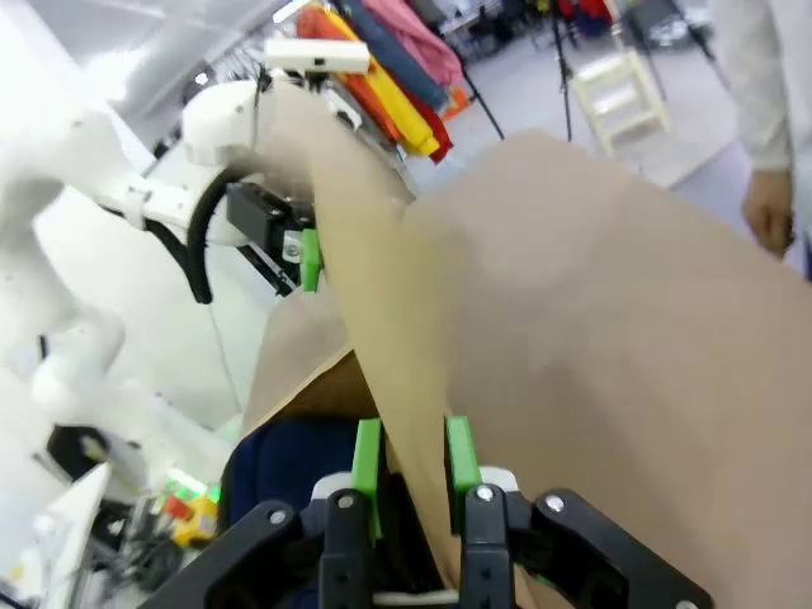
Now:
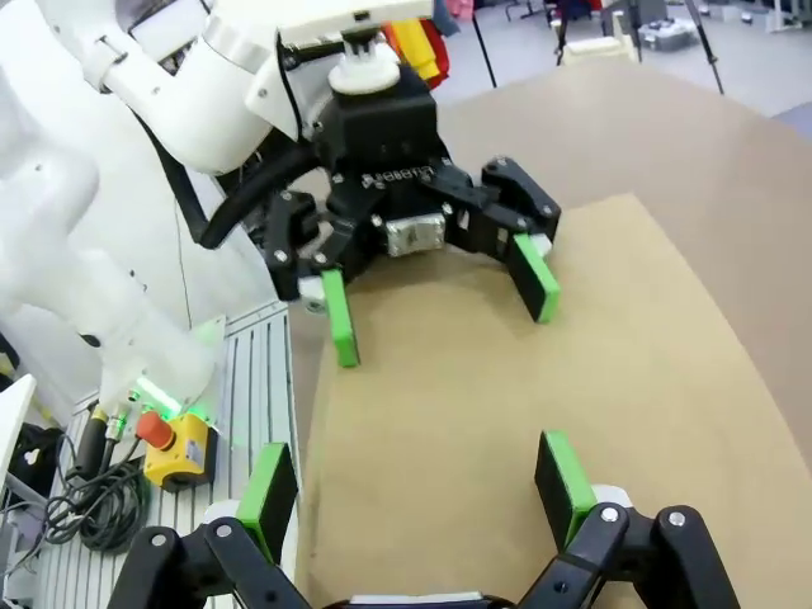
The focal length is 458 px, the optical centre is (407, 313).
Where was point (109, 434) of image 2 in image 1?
[153, 511]
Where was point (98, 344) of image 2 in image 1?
[139, 447]
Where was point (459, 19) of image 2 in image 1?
[451, 87]
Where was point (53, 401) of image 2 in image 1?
[144, 477]
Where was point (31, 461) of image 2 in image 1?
[117, 527]
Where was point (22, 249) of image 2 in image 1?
[71, 390]
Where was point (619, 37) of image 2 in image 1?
[624, 56]
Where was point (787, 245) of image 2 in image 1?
[574, 355]
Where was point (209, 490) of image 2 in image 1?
hidden
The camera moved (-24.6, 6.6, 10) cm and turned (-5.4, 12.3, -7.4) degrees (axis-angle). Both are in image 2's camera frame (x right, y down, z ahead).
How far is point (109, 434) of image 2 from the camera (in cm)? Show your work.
Match in image 1: (153, 511)
Lens distortion: too large to triangulate
Depth ≈ 52.2 cm
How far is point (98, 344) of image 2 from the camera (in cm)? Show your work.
Match in image 1: (139, 447)
Lens distortion: too large to triangulate
Depth ≈ 49.8 cm
